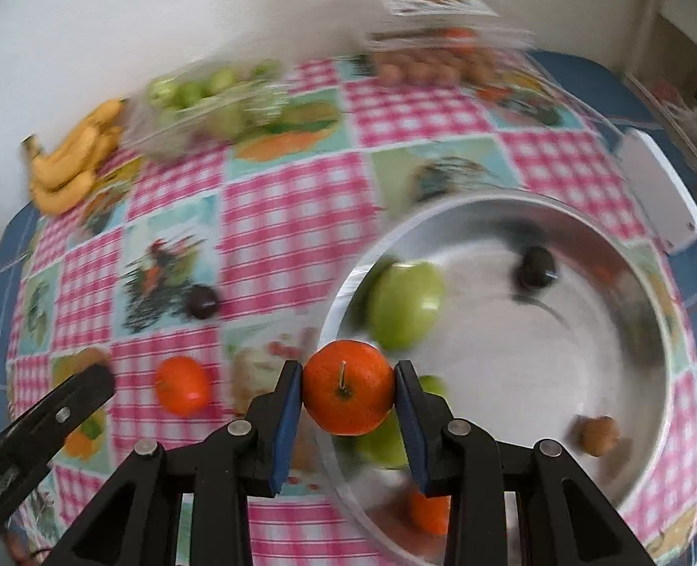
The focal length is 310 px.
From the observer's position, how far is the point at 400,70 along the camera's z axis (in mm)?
271

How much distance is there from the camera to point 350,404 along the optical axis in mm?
110

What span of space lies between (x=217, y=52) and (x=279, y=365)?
38.4 centimetres

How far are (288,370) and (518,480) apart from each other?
8.6cm

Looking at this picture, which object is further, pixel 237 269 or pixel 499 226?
pixel 237 269

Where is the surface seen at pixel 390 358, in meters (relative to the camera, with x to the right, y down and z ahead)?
(0.026, 0.046, 0.184)

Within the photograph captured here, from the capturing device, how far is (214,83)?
0.282 metres

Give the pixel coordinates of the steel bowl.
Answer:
(631, 321)

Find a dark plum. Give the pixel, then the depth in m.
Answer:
(204, 300), 0.198 m

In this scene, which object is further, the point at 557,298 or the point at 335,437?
the point at 557,298

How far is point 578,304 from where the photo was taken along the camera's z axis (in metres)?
0.174

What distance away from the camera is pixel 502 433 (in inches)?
6.14

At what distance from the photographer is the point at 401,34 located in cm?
20.7

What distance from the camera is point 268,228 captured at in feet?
0.762

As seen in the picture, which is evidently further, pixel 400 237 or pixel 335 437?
pixel 400 237

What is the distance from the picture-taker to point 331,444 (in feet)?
0.466

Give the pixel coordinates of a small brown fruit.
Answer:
(598,435)

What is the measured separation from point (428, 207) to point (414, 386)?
0.116 m

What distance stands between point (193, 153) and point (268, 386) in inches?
10.07

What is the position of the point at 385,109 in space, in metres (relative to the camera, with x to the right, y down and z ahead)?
(0.036, -0.168, 0.266)
